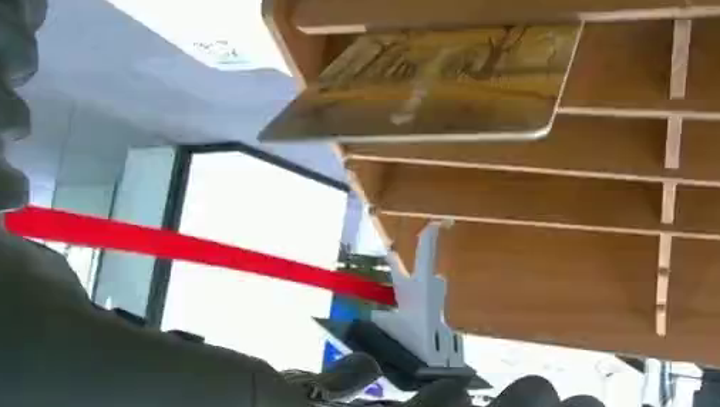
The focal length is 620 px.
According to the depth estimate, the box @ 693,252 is 0.24 meters from the camera.
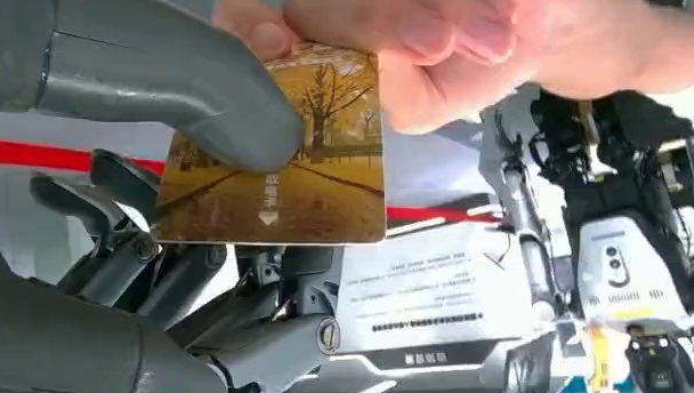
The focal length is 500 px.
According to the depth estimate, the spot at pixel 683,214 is 1.77 meters from the camera.
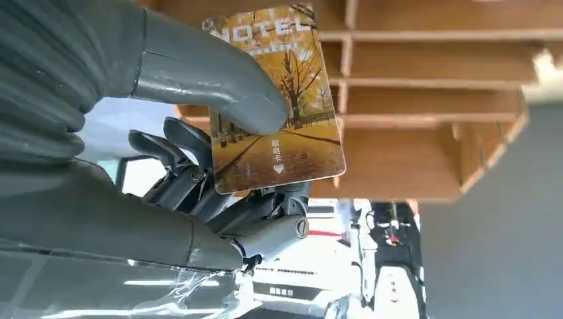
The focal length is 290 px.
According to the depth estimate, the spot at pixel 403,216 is 2.05 meters from the camera.
